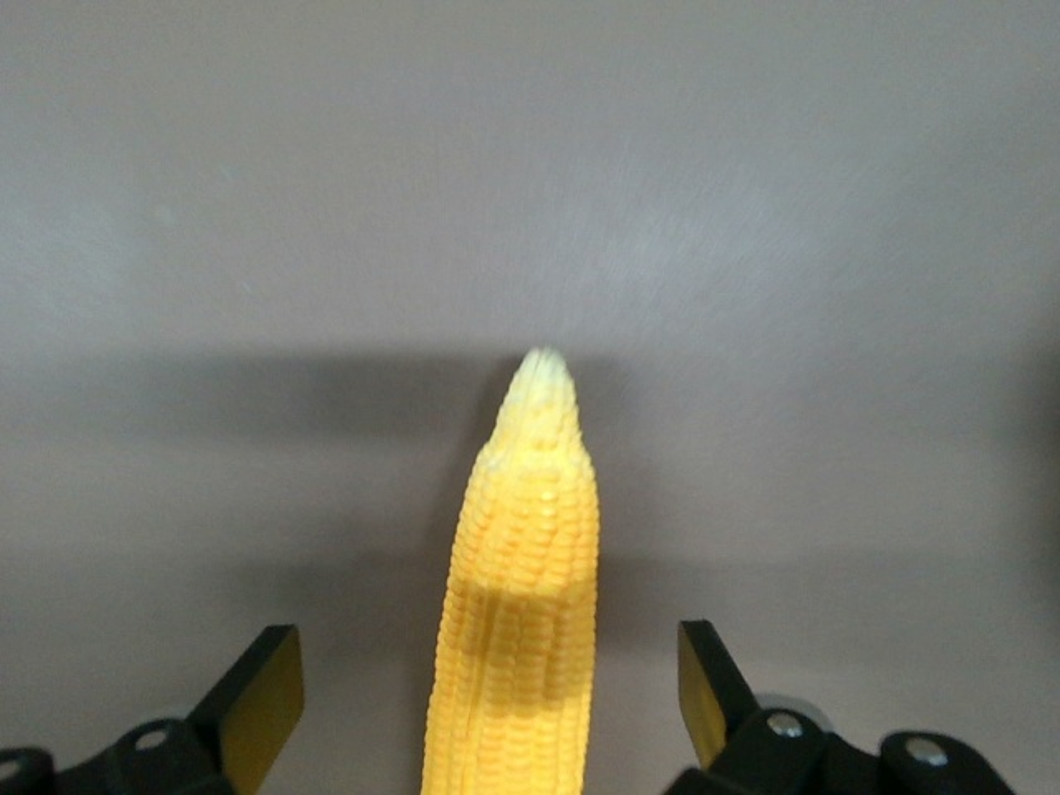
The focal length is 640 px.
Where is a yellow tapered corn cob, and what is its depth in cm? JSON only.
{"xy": [517, 636], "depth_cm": 16.2}
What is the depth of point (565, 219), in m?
0.192
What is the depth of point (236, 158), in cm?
19.1
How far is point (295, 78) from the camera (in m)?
0.188
